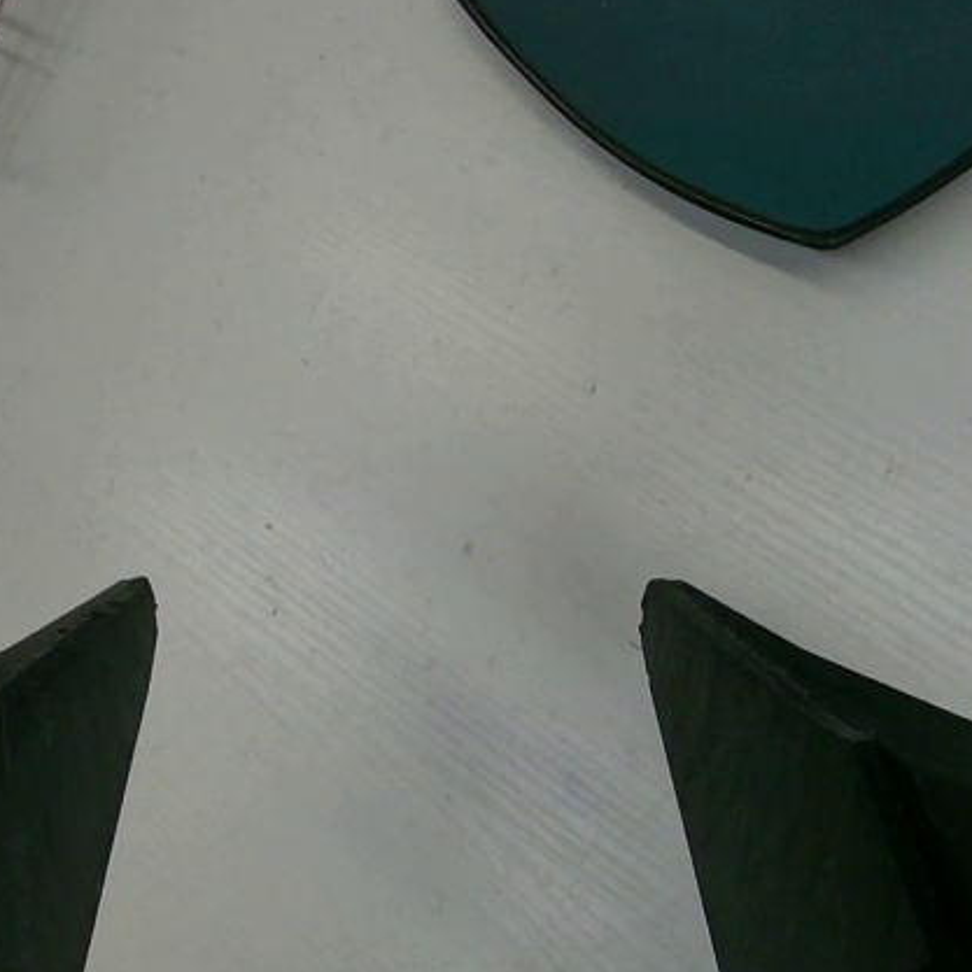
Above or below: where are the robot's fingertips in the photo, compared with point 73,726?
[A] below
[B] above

[B] above

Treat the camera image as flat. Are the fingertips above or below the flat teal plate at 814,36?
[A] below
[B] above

[A] below

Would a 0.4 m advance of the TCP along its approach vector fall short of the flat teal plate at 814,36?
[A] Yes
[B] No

[B] No

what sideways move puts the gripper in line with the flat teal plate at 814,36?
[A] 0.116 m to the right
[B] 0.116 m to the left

[A] 0.116 m to the right

